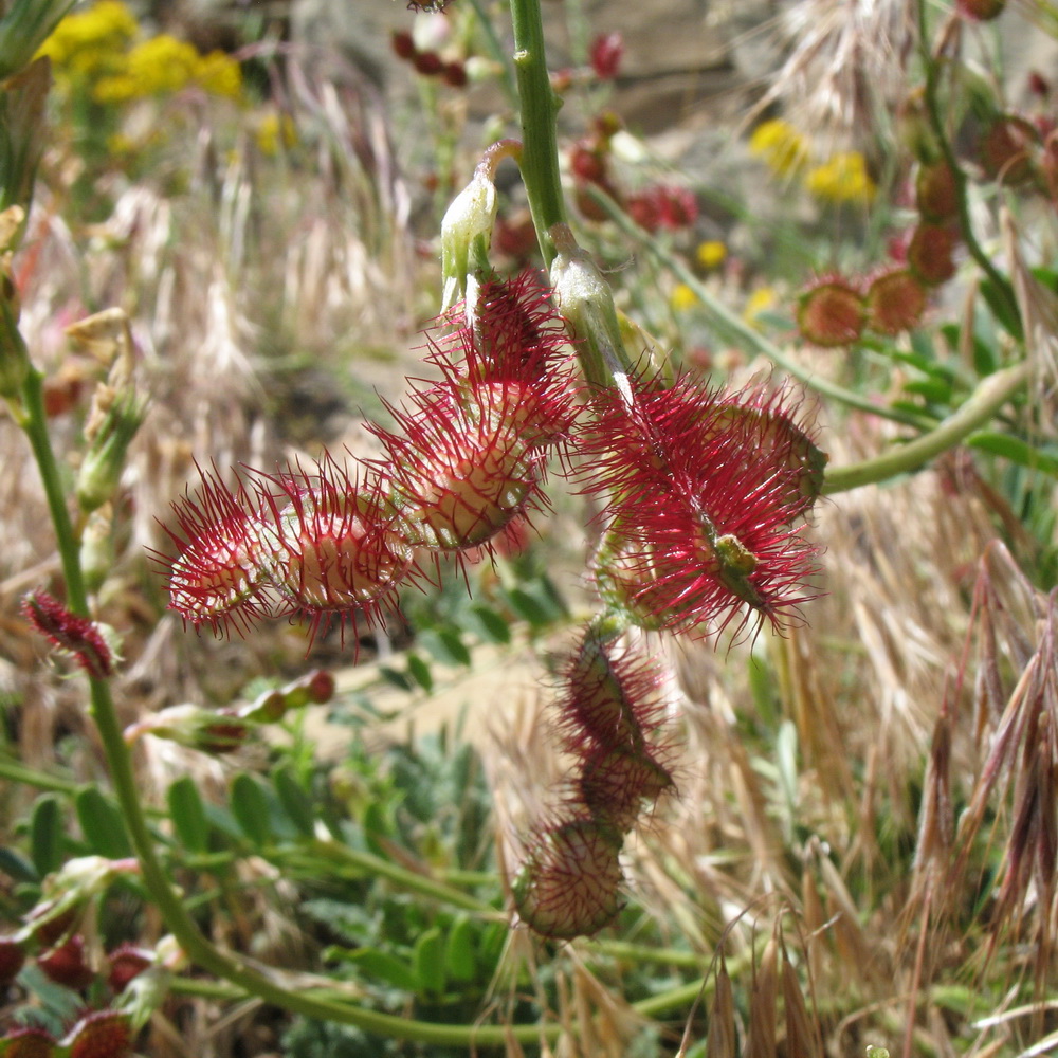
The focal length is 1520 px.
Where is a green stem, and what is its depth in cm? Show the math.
Location: (233, 962)
Endpoints: (93, 714), (531, 1041)
Apparent size = sqrt((531 - 93)**2 + (1041 - 714)**2) = 547 px
Real size ~ 4.5 cm
Distance from the camera = focal length * real size / apparent size = 1520 * 4.5 / 547 = 12.5 cm
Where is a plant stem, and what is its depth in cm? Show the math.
Location: (744, 328)
Endpoints: (591, 195), (928, 426)
Apparent size = sqrt((928 - 591)**2 + (426 - 195)**2) = 409 px
Real size ~ 4.3 cm
Distance from the camera = focal length * real size / apparent size = 1520 * 4.3 / 409 = 16.0 cm
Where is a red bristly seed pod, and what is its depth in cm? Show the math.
Location: (482, 419)
Endpoints: (432, 548), (535, 277)
Apparent size = sqrt((535 - 432)**2 + (548 - 277)**2) = 290 px
Real size ~ 1.8 cm
Distance from the camera = focal length * real size / apparent size = 1520 * 1.8 / 290 = 9.4 cm
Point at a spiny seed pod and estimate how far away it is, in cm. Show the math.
Location: (707, 503)
Endpoints: (648, 382), (777, 625)
Apparent size = sqrt((777 - 648)**2 + (625 - 382)**2) = 275 px
Real size ~ 1.7 cm
Distance from the camera = focal length * real size / apparent size = 1520 * 1.7 / 275 = 9.4 cm
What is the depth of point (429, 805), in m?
0.18
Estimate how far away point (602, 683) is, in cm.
10.4
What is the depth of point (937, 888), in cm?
11.7
